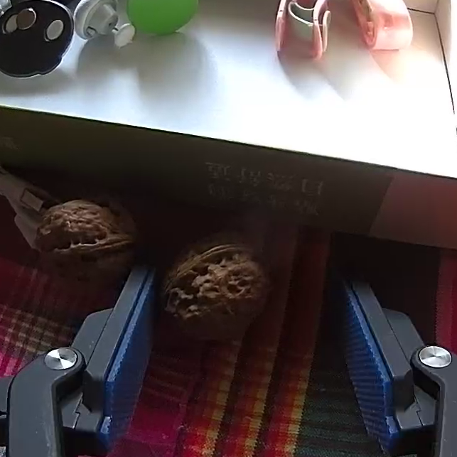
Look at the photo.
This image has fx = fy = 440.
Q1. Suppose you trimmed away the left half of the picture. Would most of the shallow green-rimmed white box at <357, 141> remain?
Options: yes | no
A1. yes

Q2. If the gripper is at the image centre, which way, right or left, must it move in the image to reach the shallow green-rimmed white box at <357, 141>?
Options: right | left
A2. right

